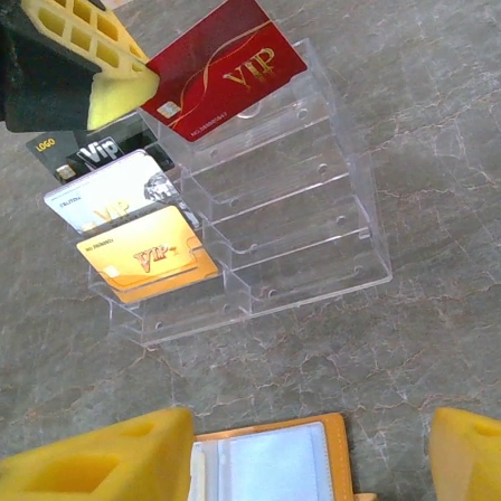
If I poke the left side of the gold credit card at 156,246, as seen in the image, does it move closer to the red card at 235,58? -> yes
To correct an aim that landed on the gold credit card at 156,246 when the red card at 235,58 was the target, which way in the image should it move, left or right? -> right
In a NumPy image array indexed as img[row, col] with row 0 at the top, is the row index of the gold credit card at 156,246 smaller than that of the red card at 235,58? -> no
